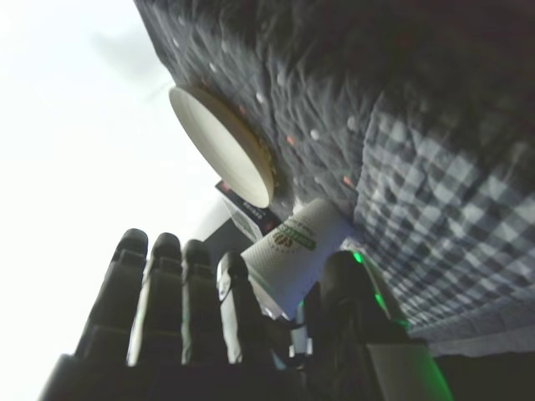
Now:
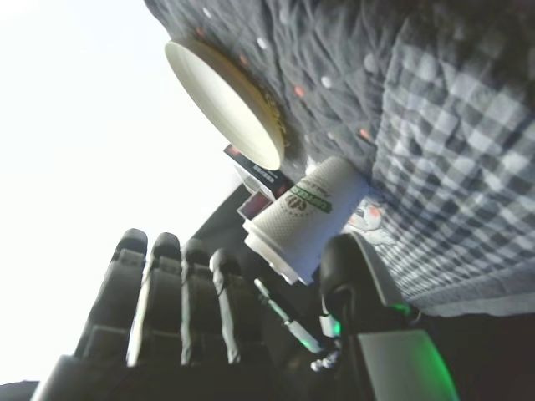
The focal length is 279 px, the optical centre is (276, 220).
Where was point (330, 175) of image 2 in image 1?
[315, 216]
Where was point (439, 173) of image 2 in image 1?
[411, 219]
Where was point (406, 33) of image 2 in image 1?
[382, 103]
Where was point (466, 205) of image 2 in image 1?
[436, 248]
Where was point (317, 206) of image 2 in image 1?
[302, 244]
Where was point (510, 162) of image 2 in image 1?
[469, 213]
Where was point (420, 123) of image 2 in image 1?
[393, 175]
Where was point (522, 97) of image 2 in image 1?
[475, 160]
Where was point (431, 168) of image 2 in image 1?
[405, 214]
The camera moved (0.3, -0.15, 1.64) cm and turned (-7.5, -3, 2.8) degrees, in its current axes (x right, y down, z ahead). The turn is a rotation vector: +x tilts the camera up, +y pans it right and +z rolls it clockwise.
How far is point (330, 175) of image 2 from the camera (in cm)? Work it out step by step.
In image 1: (315, 216)
Lens distortion: small
Corrected for the turn = (315, 216) rotated by (7.5, 3, -2.8) degrees = (329, 177)
Shift in y = 177 - 175 = 2 px, too small to triangulate
Depth by eye ≈ 26.8 cm
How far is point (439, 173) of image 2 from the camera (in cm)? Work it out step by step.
In image 1: (411, 219)
Lens distortion: small
Corrected for the turn = (411, 219) rotated by (7.5, 3, -2.8) degrees = (430, 174)
Shift in x = 430 - 439 = -9 px, too small to triangulate
Depth by eye ≈ 18.2 cm
